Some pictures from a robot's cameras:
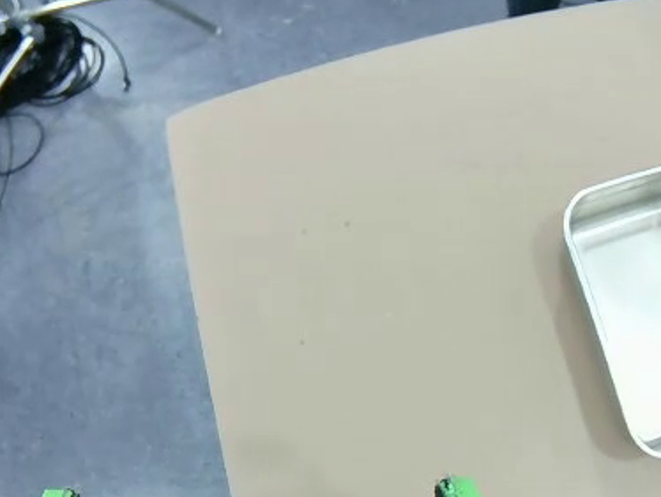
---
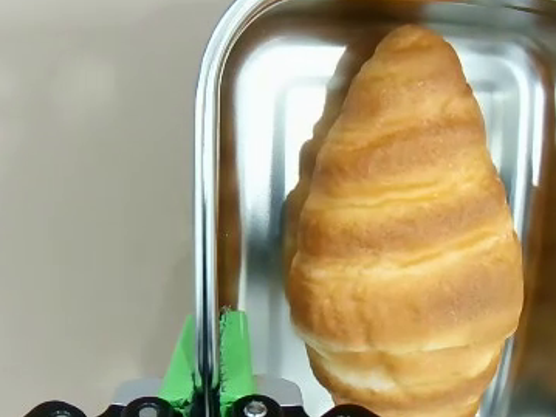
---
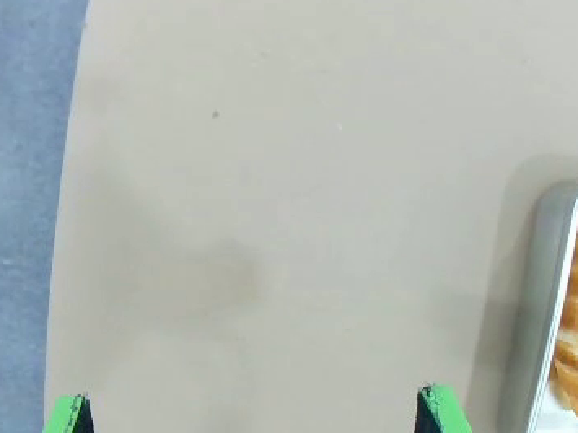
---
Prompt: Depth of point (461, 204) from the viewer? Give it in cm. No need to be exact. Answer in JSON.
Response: {"result_cm": 32}

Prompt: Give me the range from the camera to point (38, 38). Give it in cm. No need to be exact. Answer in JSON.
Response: {"result_cm": 107}

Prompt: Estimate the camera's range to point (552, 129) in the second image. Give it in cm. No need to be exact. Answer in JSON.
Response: {"result_cm": 20}

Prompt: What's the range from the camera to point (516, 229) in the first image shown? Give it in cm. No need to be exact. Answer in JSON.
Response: {"result_cm": 46}

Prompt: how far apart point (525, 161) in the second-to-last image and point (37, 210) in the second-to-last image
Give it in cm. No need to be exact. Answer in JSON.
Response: {"result_cm": 22}

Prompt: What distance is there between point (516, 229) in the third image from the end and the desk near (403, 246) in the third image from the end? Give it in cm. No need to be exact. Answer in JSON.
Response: {"result_cm": 9}

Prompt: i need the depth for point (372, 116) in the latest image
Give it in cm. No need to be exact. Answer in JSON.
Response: {"result_cm": 31}

